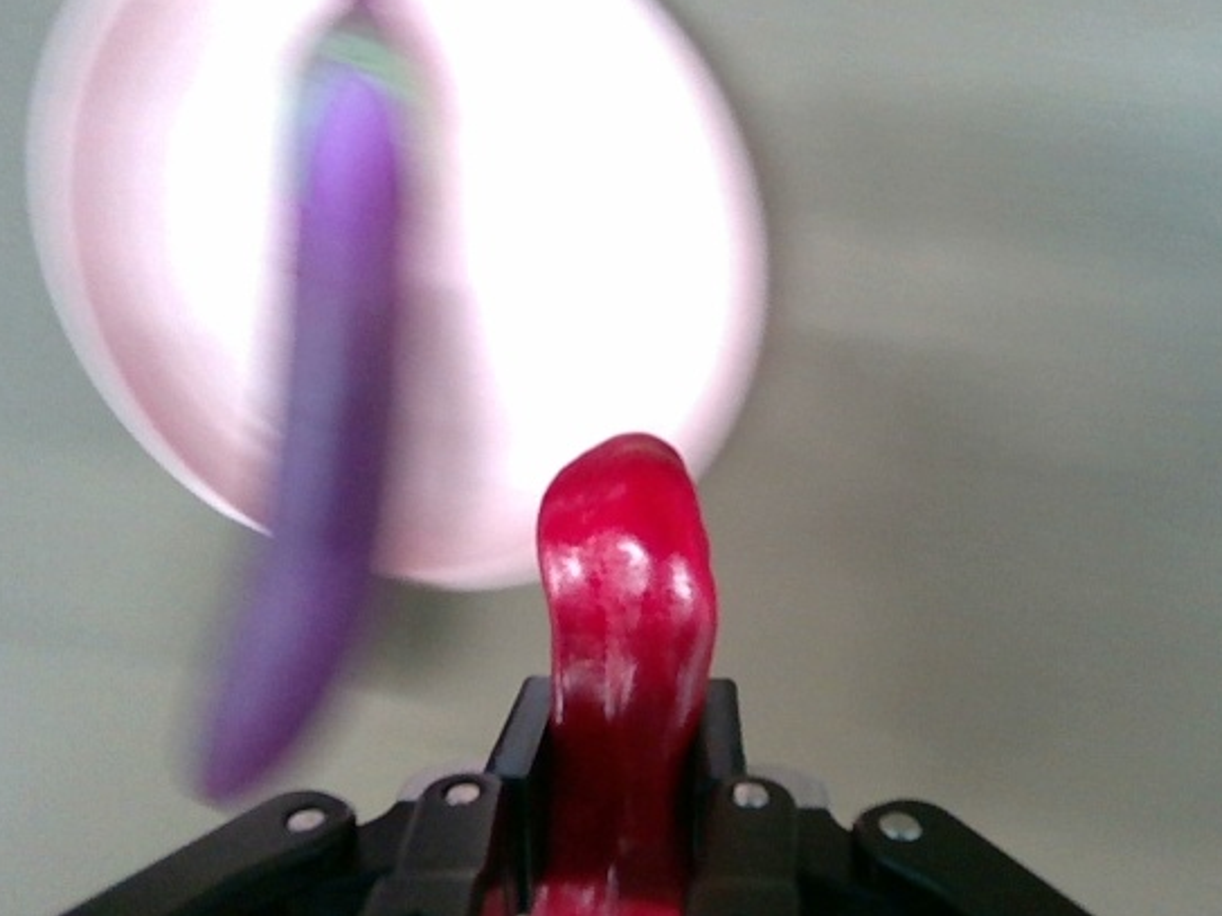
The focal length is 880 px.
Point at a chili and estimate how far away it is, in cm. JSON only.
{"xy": [622, 604], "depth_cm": 12.6}
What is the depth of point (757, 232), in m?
0.25
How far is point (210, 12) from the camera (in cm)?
23.2
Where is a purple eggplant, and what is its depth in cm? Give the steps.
Position in the image: (313, 471)
Edges: (269, 770), (380, 42)
Size in the image = sqrt((380 - 269)^2 + (770 - 42)^2) = 736 px
True size: about 20.0 cm
Depth = focal length * true size / size in the image = 880 * 20.0 / 736 = 23.9 cm
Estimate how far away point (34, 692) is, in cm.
34.2
